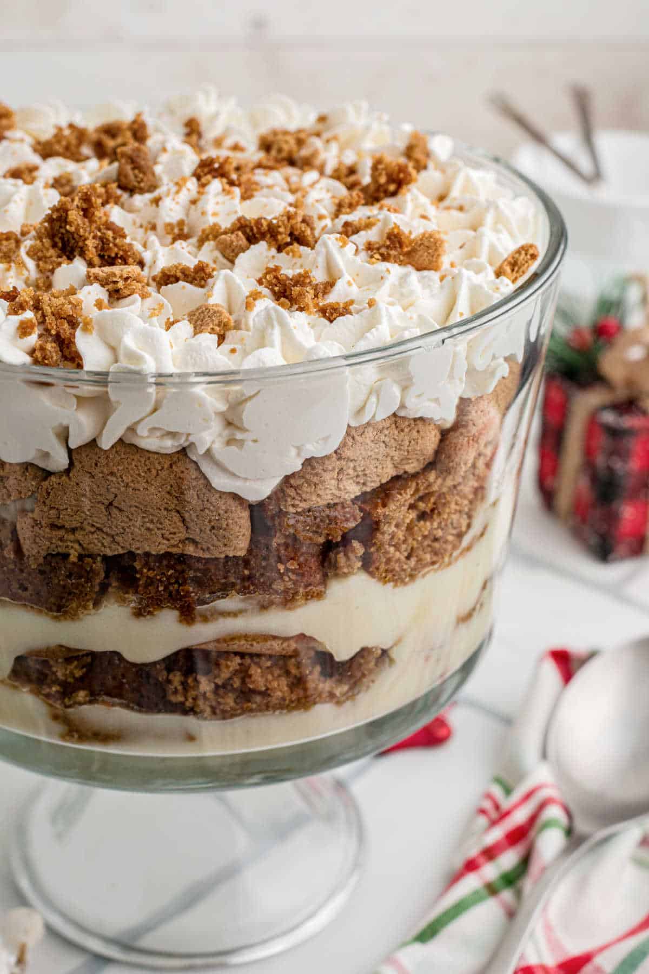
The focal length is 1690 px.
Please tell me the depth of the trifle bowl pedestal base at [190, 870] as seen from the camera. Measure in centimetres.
55.3 centimetres
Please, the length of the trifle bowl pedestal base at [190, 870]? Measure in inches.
4.4 inches
